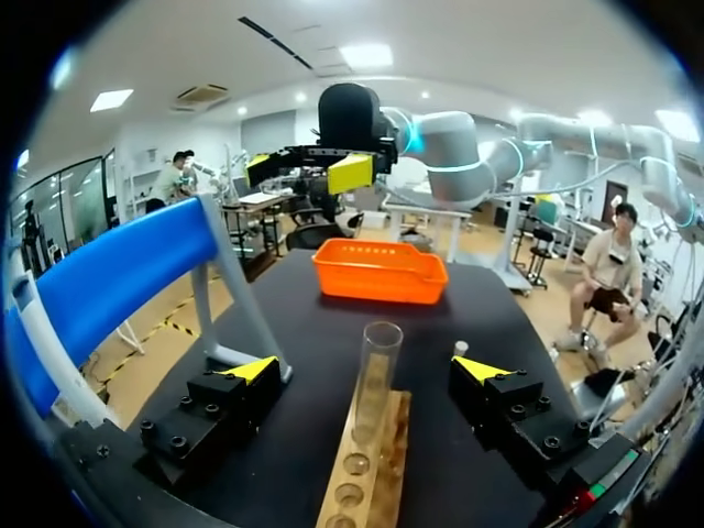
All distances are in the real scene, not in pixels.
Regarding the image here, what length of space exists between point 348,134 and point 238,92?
4.597m

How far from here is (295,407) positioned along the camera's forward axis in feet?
0.893

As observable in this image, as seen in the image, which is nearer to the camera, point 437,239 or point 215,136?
point 437,239

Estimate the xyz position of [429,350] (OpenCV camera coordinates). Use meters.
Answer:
(0.116, 0.132, 0.383)

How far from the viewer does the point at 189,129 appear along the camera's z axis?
3.152 m

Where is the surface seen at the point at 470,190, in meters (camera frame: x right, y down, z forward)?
(0.182, -0.143, 0.350)

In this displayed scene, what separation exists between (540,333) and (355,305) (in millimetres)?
1822

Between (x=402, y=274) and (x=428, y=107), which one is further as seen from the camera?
(x=428, y=107)

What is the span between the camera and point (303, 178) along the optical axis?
4.613 meters

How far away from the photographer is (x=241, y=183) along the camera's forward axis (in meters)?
1.919

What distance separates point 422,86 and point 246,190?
3.244 m

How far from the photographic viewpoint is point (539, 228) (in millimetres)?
2199

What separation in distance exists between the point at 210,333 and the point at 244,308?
129 millimetres

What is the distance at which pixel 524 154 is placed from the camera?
39.1 cm

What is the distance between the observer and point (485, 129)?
4034 mm

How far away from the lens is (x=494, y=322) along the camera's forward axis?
1.469 feet

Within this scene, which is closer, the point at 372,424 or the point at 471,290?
the point at 372,424
